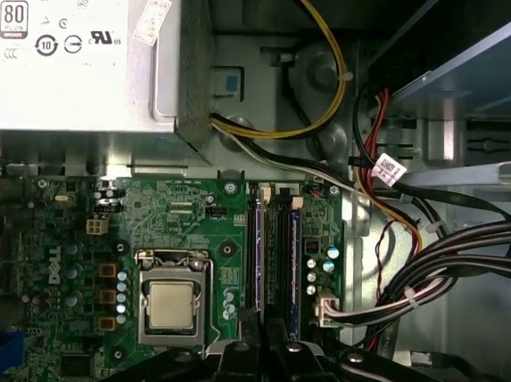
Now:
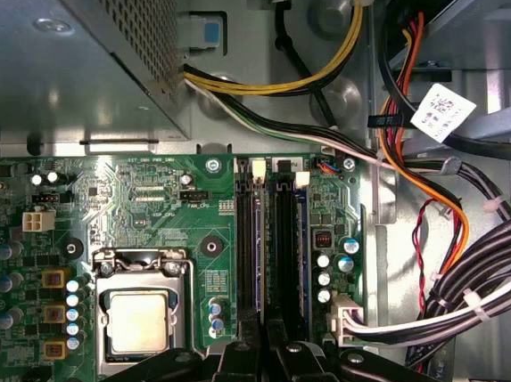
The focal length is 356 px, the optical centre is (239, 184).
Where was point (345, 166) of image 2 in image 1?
[331, 191]
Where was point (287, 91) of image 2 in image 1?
[289, 136]
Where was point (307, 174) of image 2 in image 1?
[301, 198]
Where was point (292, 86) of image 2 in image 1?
[293, 133]
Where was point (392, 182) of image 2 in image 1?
[367, 204]
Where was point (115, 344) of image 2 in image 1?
[152, 320]
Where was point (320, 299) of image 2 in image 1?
[308, 292]
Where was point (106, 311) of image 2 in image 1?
[146, 295]
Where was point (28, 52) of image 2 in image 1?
[143, 143]
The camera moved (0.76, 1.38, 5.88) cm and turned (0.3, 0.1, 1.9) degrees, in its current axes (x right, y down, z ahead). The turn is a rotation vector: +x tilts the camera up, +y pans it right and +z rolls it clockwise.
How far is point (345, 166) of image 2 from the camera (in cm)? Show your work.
Same point in image 1: (331, 191)
Lens distortion: small
Corrected for the turn = (331, 191) rotated by (-0.3, -0.1, -1.9) degrees = (331, 190)
Shift in y = 190 - 166 = 24 px
Pixels from centre = 190 - 184 = 6 px
Depth = (focal length * move down - pixels from centre * move ahead) / shift = (356 * 1.38 - 6 * 5.88) / 24 = (491.28 - 35.28) / 24 = 456 / 24 = 19.0 cm
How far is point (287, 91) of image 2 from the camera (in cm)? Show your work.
Same point in image 1: (289, 136)
Lens distortion: small
Corrected for the turn = (289, 136) rotated by (-0.3, -0.1, -1.9) degrees = (287, 136)
Shift in y = 136 - 91 = 45 px
Pixels from centre = 136 - 184 = -48 px
Depth = (focal length * move down - pixels from centre * move ahead) / shift = (356 * 1.38 - (-48) * 5.88) / 45 = (491.28 - (-282.24)) / 45 = 773.52 / 45 = 17.2 cm
